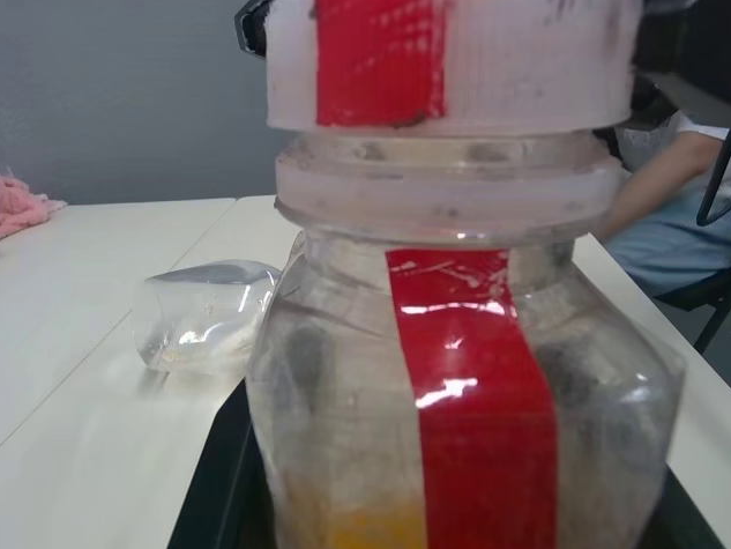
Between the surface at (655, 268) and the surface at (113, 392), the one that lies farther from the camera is the surface at (655, 268).
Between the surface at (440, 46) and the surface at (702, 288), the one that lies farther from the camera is the surface at (702, 288).
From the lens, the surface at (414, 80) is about 6.7 centimetres away.
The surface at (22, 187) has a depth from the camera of 66.1 centimetres.
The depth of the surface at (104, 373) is 30.1 centimetres.
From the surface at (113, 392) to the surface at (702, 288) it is 110.3 centimetres.
